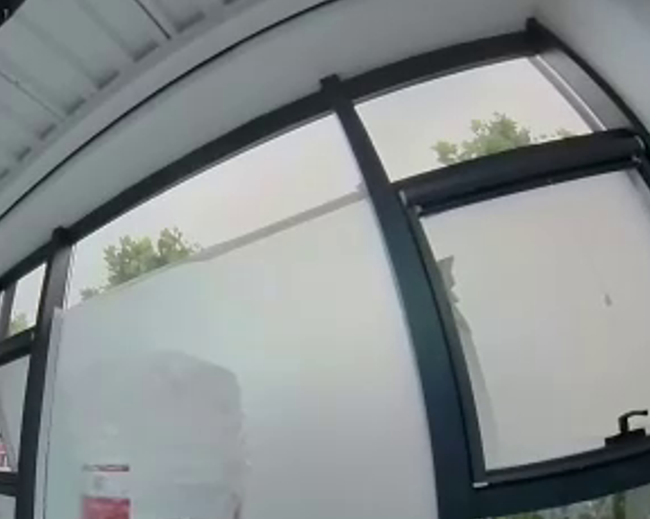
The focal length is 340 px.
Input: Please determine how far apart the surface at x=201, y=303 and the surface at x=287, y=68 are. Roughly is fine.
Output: Around 3 ft
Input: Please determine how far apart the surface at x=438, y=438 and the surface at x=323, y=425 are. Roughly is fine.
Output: Around 1 ft
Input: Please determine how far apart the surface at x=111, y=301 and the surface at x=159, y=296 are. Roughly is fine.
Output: Around 1 ft
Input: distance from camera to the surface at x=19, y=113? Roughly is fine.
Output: Around 4 ft
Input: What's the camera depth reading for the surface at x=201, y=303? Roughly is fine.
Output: Around 4 ft
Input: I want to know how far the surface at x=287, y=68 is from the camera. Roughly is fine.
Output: Around 5 ft
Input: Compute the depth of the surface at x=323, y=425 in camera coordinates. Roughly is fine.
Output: Around 3 ft
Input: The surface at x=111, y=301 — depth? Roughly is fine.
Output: Around 4 ft
